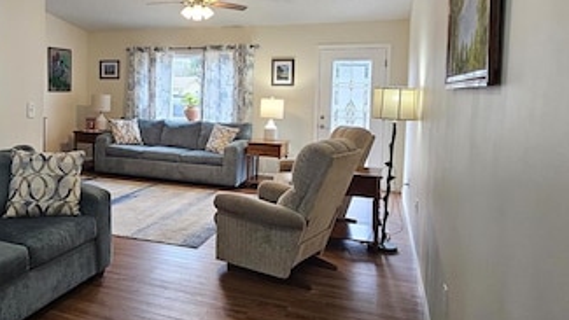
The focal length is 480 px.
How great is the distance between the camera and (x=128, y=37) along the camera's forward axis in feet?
25.6

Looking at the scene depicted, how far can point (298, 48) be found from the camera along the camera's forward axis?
737cm

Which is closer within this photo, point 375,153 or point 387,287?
point 387,287

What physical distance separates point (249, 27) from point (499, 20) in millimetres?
6331

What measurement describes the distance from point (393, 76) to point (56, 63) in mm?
5164

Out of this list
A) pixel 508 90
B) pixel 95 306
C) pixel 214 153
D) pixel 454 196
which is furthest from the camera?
pixel 214 153

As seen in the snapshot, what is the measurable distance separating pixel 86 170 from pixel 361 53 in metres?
4.50

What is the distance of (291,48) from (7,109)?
4806 millimetres

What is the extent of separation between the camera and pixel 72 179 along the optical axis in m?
3.00

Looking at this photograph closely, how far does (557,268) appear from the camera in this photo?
3.43 feet

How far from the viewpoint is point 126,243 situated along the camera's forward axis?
3.99 m

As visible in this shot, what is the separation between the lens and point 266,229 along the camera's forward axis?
3423mm

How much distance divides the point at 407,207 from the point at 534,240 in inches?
180

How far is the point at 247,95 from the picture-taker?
24.8ft

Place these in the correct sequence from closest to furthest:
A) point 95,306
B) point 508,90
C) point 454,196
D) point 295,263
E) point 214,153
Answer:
point 508,90
point 454,196
point 95,306
point 295,263
point 214,153

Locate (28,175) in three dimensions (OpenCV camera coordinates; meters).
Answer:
(-1.66, 0.11, 2.89)

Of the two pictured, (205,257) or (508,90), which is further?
(205,257)

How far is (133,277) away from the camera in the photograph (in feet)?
10.9

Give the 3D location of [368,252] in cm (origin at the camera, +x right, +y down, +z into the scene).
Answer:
(64, 75, 432)

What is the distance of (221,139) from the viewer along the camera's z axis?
6.97 metres

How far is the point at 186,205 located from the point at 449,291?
368cm

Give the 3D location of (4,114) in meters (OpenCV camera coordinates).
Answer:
(-2.12, -0.33, 3.29)

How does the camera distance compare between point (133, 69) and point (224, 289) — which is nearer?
point (224, 289)
